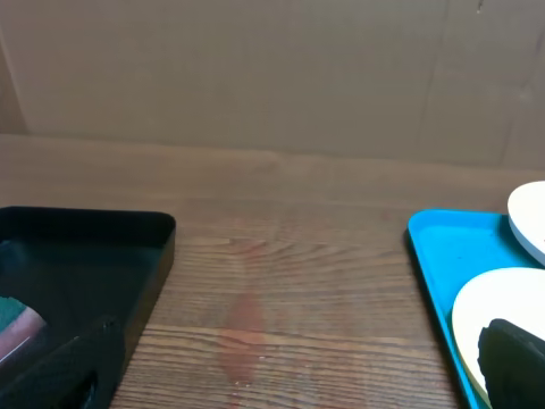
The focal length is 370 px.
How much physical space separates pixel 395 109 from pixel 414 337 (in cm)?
38.8

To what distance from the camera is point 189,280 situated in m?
0.35

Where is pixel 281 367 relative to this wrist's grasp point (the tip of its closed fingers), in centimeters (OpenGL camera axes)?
(0.0, -8.6, -17.7)

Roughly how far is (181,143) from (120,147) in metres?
0.09

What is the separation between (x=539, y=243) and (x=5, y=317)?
467 mm

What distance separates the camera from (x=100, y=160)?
0.58 m

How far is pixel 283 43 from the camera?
54.6cm

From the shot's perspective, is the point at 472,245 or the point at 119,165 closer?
the point at 472,245

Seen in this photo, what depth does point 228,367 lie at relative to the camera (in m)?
0.27

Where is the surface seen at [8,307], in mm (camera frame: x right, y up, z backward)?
(-191, -75, -282)

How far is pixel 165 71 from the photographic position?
589mm

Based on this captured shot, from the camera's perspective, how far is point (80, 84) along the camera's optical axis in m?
0.62

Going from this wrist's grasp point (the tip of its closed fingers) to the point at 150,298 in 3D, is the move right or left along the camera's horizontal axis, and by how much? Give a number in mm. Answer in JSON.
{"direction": "left", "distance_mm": 106}

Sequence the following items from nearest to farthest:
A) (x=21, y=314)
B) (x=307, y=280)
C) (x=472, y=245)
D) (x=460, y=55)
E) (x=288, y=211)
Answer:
1. (x=21, y=314)
2. (x=307, y=280)
3. (x=472, y=245)
4. (x=288, y=211)
5. (x=460, y=55)

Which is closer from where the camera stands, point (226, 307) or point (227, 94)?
point (226, 307)

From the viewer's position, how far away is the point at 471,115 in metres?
0.56

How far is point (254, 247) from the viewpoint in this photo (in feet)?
1.30

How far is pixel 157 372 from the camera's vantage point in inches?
10.62

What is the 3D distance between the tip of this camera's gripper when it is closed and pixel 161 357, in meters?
0.22

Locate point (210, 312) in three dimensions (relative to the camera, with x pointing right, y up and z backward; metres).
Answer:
(-0.052, -0.092, -0.317)

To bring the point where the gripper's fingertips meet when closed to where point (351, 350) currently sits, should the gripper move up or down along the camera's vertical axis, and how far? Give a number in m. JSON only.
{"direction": "down", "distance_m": 0.080}

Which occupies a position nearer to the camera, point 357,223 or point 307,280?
point 307,280

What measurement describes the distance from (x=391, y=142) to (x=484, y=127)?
0.489ft

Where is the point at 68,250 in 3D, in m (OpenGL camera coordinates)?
(-0.201, -0.046, -0.382)

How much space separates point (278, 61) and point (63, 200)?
1.152 feet

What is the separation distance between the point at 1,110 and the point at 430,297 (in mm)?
728

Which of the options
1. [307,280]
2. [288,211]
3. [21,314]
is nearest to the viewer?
[21,314]
